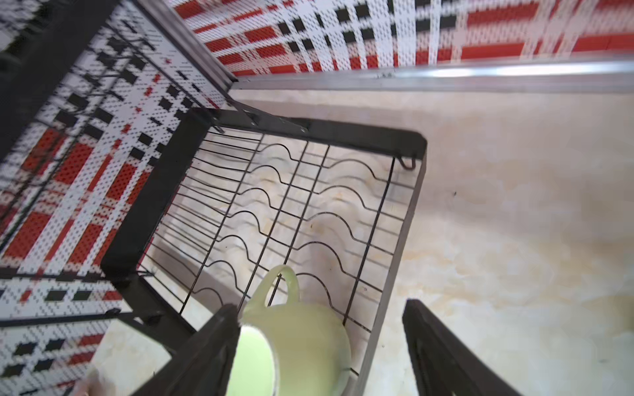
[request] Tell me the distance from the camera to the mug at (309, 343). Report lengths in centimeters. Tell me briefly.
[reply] 16.4 centimeters.
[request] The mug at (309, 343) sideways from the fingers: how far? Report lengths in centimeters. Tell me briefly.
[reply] Close to 0.8 centimeters to the left.
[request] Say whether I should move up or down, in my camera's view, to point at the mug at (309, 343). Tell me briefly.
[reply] Down, in its own frame.
